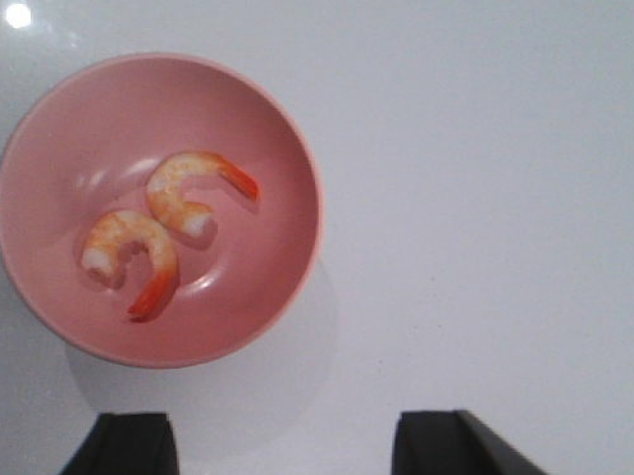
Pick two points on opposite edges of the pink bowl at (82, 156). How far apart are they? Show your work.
Actual span ≈ 13.9 cm
Edges: (158, 54), (158, 366)
Apparent span = 366 - 54 = 312 px
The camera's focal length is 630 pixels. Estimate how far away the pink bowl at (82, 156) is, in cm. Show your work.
Distance = focal length · actual span / apparent span = 630 · 13.9 / 312 = 28.1 cm
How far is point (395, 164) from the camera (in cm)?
35.6
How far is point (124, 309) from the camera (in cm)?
31.0
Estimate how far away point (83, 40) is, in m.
0.343
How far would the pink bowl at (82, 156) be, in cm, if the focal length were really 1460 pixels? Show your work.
Distance = focal length · actual span / apparent span = 1460 · 13.9 / 312 = 65.0 cm
